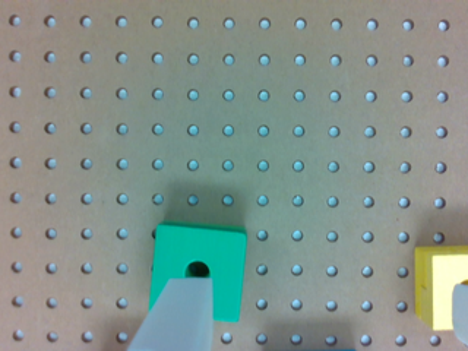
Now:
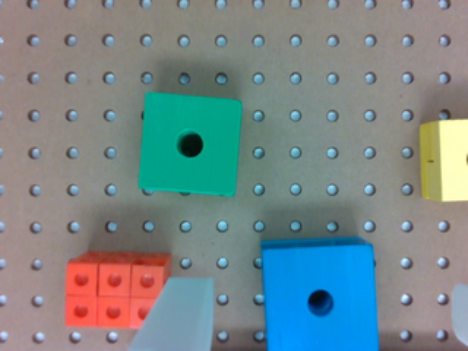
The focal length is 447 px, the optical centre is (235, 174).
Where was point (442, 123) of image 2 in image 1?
[435, 258]
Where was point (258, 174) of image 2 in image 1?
[261, 290]
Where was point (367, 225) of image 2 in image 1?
[364, 339]
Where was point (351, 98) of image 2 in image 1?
[350, 221]
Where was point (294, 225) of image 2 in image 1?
[295, 338]
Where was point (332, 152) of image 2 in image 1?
[332, 270]
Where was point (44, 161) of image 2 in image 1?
[60, 276]
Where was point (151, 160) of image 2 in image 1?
[161, 290]
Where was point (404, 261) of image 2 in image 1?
out of view
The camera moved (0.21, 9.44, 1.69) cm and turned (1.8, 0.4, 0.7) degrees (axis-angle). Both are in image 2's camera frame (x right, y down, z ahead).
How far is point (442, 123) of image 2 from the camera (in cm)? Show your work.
Match in image 1: (435, 258)
Lens distortion: small
Corrected for the turn = (435, 258) rotated by (-1.8, -0.4, -0.7) degrees = (434, 270)
Disparity in y = 270 − 123 = 147 px
Pixels from centre = 270 − 174 = 96 px
Depth = (focal length × move down − pixels from centre × move ahead) / disparity = (447 × 9.44 − 96 × 1.69) / 147 = (4219.68 − 162.24) / 147 = 4057.44 / 147 = 27.6 cm
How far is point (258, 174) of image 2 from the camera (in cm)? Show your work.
Match in image 1: (261, 290)
Lens distortion: small
Corrected for the turn = (261, 290) rotated by (-1.8, -0.4, -0.7) degrees = (260, 305)
Disparity in y = 305 − 174 = 131 px
Pixels from centre = 305 − 174 = 131 px
Depth = (focal length × move down − pixels from centre × move ahead) / disparity = (447 × 9.44 − 131 × 1.69) / 131 = (4219.68 − 221.39) / 131 = 3998.29 / 131 = 30.5 cm
